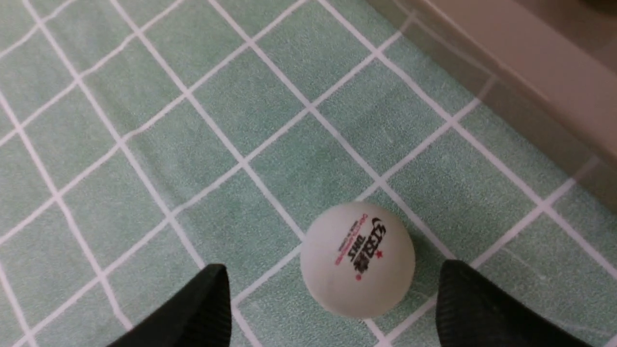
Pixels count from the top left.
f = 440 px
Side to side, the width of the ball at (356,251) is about 4.0 cm.
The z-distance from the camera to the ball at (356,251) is 14.5 cm.
